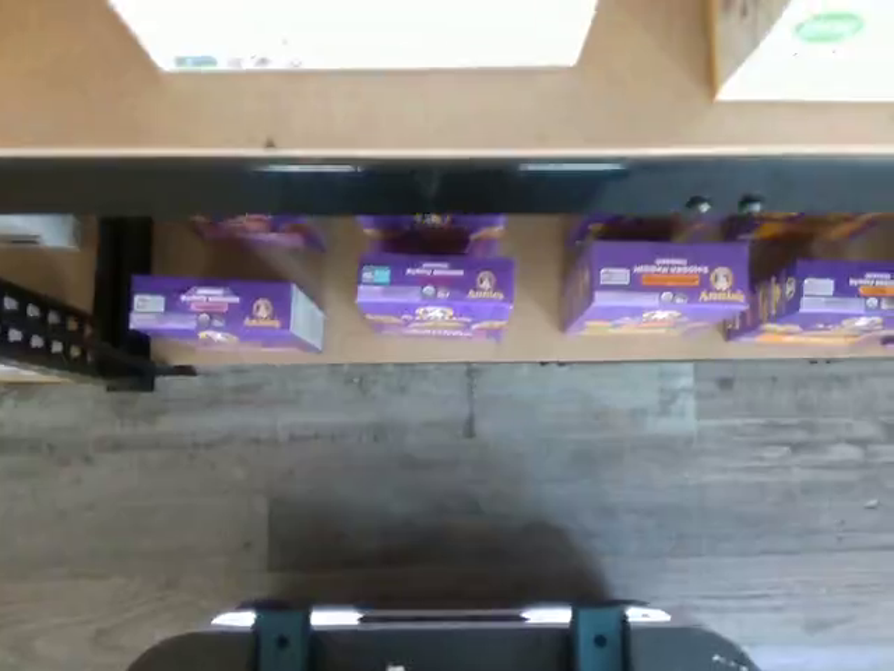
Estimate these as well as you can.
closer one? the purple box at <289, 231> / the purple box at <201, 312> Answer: the purple box at <201, 312>
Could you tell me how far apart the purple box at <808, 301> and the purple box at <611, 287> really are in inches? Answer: approx. 6.9 in
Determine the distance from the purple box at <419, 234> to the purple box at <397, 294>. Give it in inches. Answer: approx. 4.7 in
